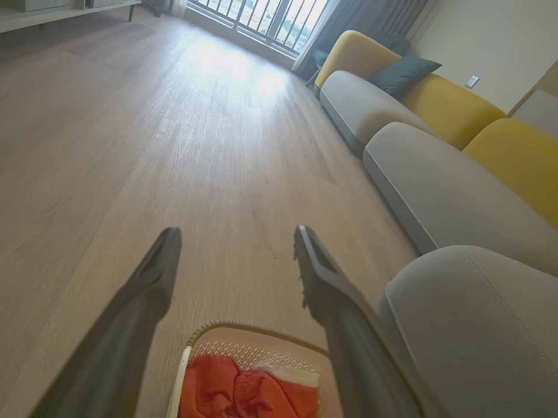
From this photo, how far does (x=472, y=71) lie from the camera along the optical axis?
2.453 metres

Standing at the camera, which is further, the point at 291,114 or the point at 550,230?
the point at 291,114

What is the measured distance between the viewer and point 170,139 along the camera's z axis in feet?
3.600

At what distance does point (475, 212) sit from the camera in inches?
44.03

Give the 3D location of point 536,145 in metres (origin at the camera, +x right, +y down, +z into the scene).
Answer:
(1.329, -0.331, 1.562)

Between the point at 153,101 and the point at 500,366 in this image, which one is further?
the point at 153,101

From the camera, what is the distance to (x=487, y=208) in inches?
43.29

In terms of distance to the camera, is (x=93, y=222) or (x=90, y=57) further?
(x=90, y=57)

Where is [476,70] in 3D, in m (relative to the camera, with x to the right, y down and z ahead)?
(1.605, -1.131, 2.407)

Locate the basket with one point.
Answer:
[248,348]

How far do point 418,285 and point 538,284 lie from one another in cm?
22.6

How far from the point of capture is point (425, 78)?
7.938 ft

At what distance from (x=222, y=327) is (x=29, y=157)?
0.720 metres

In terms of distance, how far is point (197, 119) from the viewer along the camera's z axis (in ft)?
4.378

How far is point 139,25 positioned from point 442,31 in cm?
287.6

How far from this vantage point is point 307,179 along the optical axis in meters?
1.398

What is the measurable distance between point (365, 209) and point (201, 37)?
2512 millimetres

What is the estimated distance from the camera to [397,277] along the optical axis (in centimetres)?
79.8
